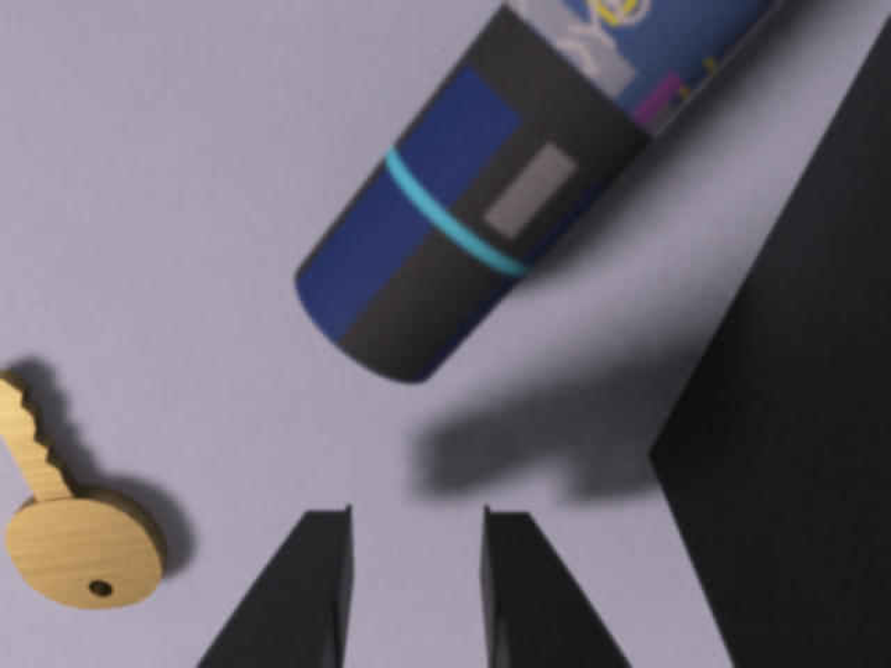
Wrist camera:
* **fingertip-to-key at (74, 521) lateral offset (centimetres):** left: 5.4
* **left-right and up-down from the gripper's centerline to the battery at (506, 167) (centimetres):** right: 1.0, up: 5.9
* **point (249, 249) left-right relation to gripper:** left
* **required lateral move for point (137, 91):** left
